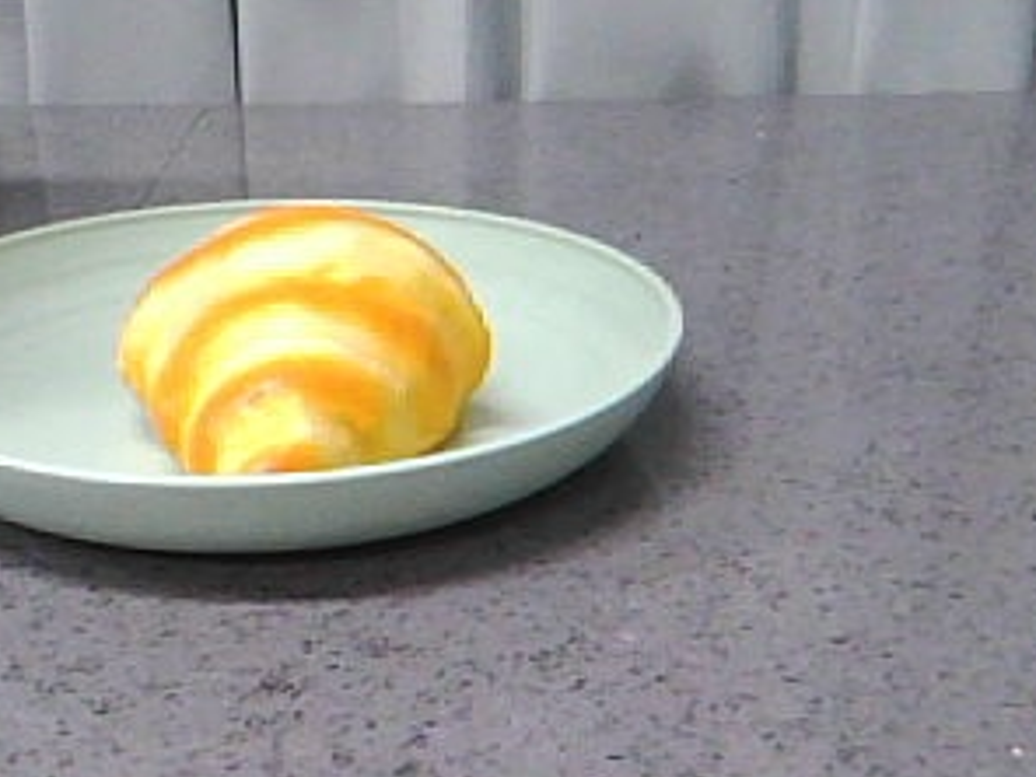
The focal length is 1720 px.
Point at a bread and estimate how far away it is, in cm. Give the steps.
Position in the image: (309, 341)
Edge pixels: (124, 337), (488, 337)
Apparent size = 488 - 124 = 364 px
True size ≈ 8.1 cm
Depth = focal length × true size / apparent size = 1720 × 8.1 / 364 = 38.3 cm
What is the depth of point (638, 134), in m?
0.681
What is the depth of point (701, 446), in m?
0.401
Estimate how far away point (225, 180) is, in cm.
63.0
